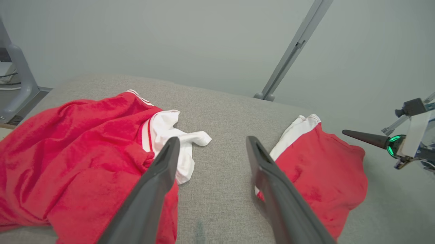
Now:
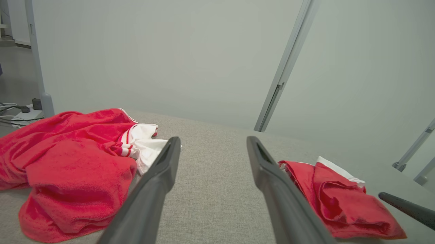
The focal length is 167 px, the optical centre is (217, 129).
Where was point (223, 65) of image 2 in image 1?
[238, 13]
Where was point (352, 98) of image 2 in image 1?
[370, 63]
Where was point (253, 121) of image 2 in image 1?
[263, 83]
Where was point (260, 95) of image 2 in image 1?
[275, 54]
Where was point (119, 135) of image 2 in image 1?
[138, 129]
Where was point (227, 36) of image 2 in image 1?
out of view
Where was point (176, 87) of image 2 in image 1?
[179, 39]
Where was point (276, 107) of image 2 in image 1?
[290, 69]
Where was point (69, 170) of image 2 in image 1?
[110, 218]
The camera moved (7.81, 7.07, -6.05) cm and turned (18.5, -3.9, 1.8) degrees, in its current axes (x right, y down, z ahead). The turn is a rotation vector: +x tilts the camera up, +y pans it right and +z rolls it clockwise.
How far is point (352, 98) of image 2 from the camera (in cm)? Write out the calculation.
In image 1: (370, 63)
Lens distortion: too large to triangulate
Depth ≈ 81.7 cm
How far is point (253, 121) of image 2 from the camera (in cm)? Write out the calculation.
In image 1: (263, 83)
Lens distortion: small
Without the rotation = (263, 83) rotated by (-18.5, 3.9, -1.8) degrees = (273, 136)
Shift in x = 273 - 253 = 20 px
Pixels from centre = 273 - 217 = 56 px
Depth = (focal length * move right - pixels from centre * move ahead) / shift = (167 * 7.81 - 56 * (-6.05)) / 20 = (1304.27 - (-338.8)) / 20 = 1643.07 / 20 = 82.2 cm
